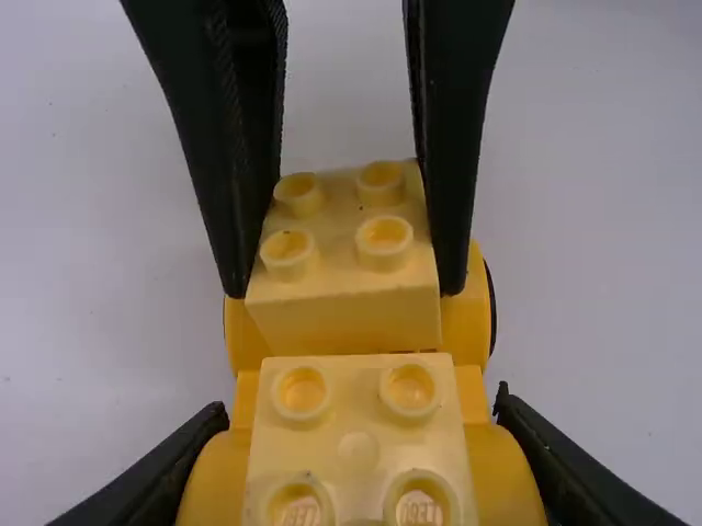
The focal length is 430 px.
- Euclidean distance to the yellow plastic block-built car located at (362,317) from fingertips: 3.5 cm.
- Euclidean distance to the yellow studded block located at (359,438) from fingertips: 3.4 cm.
